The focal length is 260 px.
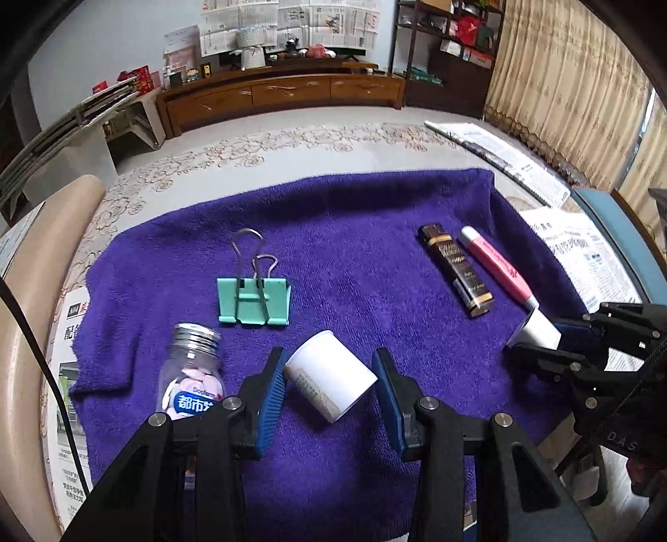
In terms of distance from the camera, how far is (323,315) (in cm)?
15.0

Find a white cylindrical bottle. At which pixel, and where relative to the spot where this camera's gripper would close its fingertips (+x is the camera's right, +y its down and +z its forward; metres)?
(332, 382), offset (0.001, 0.000, -0.036)

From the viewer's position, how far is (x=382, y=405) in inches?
3.69

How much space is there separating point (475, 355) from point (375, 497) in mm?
100

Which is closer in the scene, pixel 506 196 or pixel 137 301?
pixel 137 301

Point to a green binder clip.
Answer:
(253, 300)

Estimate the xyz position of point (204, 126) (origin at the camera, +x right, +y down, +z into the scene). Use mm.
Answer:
(-896, -1175, 1404)

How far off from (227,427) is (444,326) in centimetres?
13.3

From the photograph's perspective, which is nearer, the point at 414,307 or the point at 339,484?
the point at 339,484

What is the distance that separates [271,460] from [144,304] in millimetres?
130

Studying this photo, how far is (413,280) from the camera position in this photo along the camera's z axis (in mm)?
167

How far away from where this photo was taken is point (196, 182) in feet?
0.80

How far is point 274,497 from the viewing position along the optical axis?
0.305ft

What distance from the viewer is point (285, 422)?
0.12 metres

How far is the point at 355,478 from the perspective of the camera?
0.10 meters

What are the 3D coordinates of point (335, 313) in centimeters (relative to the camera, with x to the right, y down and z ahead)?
(0.3, 1.4, 15.1)

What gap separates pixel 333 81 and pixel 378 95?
0.38m

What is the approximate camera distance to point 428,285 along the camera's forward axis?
0.17 metres

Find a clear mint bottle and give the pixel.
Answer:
[192,375]

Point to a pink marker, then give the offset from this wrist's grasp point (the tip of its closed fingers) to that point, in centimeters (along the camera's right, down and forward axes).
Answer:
(496,265), offset (12.8, -5.4, 3.5)

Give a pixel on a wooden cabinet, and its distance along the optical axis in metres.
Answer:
[284,92], 1.379 metres

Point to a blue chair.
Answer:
[617, 234]

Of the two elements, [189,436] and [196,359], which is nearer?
[189,436]
